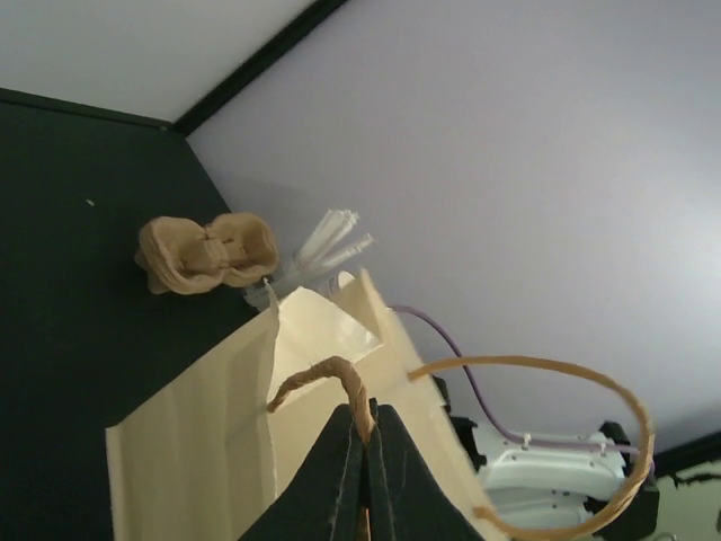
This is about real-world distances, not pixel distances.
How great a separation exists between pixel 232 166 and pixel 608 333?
2.584 feet

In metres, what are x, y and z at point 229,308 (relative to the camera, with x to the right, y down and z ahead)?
(-0.210, 0.055, 0.698)

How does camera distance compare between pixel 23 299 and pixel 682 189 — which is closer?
pixel 23 299

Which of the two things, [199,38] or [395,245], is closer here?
[199,38]

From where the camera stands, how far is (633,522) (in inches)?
19.89

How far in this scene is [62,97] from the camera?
629 mm

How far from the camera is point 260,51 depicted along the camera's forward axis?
82.4 centimetres

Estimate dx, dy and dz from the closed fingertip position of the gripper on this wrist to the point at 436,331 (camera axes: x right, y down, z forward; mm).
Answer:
(145, 81, 772)

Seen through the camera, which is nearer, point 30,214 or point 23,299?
point 23,299

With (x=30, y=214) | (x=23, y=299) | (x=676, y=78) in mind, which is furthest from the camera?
(x=676, y=78)

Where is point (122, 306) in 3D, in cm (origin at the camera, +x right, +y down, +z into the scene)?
(-28.5, 3.9, 52.1)

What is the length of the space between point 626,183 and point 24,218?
0.86 meters

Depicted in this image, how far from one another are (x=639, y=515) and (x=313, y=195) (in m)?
0.70

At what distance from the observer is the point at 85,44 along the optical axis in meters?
0.57

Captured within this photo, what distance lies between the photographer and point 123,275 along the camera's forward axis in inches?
21.56

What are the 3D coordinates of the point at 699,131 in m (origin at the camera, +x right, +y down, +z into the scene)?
(0.535, -0.226, 0.695)

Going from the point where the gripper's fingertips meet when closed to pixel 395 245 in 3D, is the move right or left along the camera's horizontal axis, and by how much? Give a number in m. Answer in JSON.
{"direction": "right", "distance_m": 0.064}

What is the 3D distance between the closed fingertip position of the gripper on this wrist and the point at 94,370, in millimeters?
455

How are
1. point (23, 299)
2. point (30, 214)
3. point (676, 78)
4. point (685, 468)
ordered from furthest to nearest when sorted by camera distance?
point (685, 468) > point (676, 78) > point (30, 214) > point (23, 299)

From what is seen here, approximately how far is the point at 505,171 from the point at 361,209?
0.27m

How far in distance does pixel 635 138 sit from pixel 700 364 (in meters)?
0.41

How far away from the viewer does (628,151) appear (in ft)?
2.39

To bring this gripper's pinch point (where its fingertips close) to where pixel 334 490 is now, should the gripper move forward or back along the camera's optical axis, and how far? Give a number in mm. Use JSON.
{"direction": "back", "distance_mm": 38}

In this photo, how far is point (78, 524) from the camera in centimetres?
36.9

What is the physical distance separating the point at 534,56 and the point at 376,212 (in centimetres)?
37.7

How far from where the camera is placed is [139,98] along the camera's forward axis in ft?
2.43

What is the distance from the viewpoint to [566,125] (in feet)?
2.44
